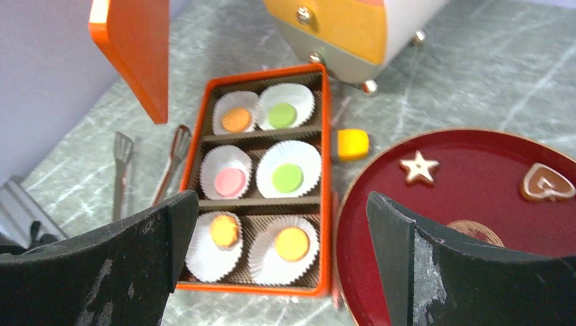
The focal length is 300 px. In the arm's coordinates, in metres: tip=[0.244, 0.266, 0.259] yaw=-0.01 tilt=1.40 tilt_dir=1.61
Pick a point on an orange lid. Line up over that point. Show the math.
Orange lid: at (128, 25)
Going straight down, the gripper lands at: (343, 271)
Offset right in the image ≈ -0.179 m
Offset up in the image ≈ 0.221 m
Image right, in the arm's axes = (cos(yaw), sin(yaw)) = (cos(-0.01), sin(-0.01)) = (1.000, -0.010)
Image up, in the arm's axes = (-sin(yaw), cos(yaw)) = (0.010, 1.000)
Move = offset right · image right + offset up · image up = -0.179 · (1.000, -0.010) + 0.221 · (0.010, 1.000) = (-0.177, 0.223) m
New position = tip + move = (0.244, 0.266) + (-0.177, 0.223) = (0.067, 0.489) m
Distance to move = √((-0.177)² + 0.223²) = 0.285 m
Lined up to begin with (within 0.02 m)? 0.285 ≥ 0.02, so no
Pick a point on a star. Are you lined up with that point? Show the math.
Star: at (418, 166)
Going straight down, the gripper lands at: (343, 271)
Offset right in the image ≈ 0.107 m
Offset up in the image ≈ 0.125 m
Image right, in the arm's axes = (cos(yaw), sin(yaw)) = (cos(-0.01), sin(-0.01)) = (1.000, -0.010)
Image up, in the arm's axes = (-sin(yaw), cos(yaw)) = (0.010, 1.000)
Move = offset right · image right + offset up · image up = 0.107 · (1.000, -0.010) + 0.125 · (0.010, 1.000) = (0.108, 0.124) m
New position = tip + move = (0.244, 0.266) + (0.108, 0.124) = (0.352, 0.390) m
Distance to move = √(0.108² + 0.124²) = 0.164 m
Lined up (within 0.02 m)? 0.164 ≥ 0.02, so no
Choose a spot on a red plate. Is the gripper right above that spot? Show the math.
Red plate: at (486, 159)
Going straight down, the gripper lands at: (343, 271)
Offset right in the image ≈ 0.190 m
Offset up in the image ≈ 0.128 m
Image right, in the arm's axes = (cos(yaw), sin(yaw)) = (cos(-0.01), sin(-0.01)) = (1.000, -0.010)
Image up, in the arm's axes = (-sin(yaw), cos(yaw)) = (0.010, 1.000)
Move = offset right · image right + offset up · image up = 0.190 · (1.000, -0.010) + 0.128 · (0.010, 1.000) = (0.191, 0.126) m
New position = tip + move = (0.244, 0.266) + (0.191, 0.126) = (0.435, 0.392) m
Distance to move = √(0.191² + 0.126²) = 0.229 m
Lined up (within 0.02 m)? 0.229 ≥ 0.02, so no
